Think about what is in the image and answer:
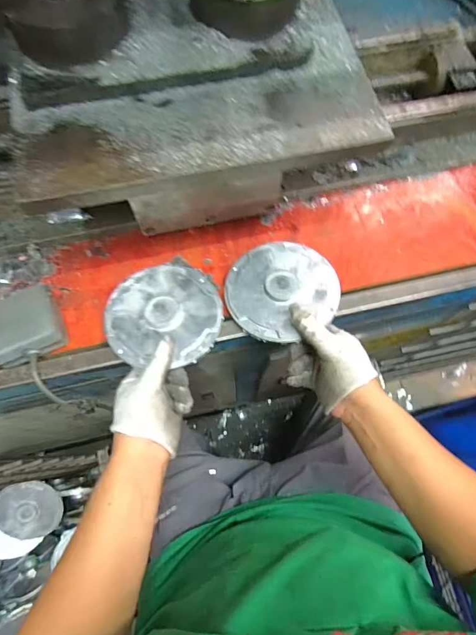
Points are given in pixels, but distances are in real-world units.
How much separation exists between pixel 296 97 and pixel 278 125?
0.141 feet

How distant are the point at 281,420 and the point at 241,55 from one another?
104.6 cm

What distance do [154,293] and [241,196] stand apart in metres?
0.161

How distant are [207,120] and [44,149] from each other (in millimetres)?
154

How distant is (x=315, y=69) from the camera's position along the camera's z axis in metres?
0.385

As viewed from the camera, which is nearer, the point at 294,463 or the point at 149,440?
the point at 149,440

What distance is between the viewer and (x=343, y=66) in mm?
386

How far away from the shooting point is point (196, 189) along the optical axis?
0.428 meters

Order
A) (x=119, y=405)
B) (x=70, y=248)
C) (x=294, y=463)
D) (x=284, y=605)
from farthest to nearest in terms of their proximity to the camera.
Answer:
(x=294, y=463) → (x=70, y=248) → (x=119, y=405) → (x=284, y=605)

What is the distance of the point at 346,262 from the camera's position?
0.483 meters

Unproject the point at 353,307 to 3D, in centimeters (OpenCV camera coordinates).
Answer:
(14.6, -1.2, 45.8)

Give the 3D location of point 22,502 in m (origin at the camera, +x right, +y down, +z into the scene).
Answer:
(-0.470, 0.405, 0.780)

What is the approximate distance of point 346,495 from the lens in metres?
0.502

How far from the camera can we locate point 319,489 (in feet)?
1.680

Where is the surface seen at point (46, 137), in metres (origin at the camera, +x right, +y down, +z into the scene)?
(-0.179, -0.167, 0.353)

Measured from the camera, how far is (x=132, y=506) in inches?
13.53

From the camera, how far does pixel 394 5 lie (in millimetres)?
706

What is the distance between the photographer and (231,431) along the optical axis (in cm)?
117.4

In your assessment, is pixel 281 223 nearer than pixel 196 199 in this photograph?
No

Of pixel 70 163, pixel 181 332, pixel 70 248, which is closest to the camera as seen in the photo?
pixel 70 163

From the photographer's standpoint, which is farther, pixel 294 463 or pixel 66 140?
pixel 294 463

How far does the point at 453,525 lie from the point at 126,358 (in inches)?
14.87

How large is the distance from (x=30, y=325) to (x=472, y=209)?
1.975ft
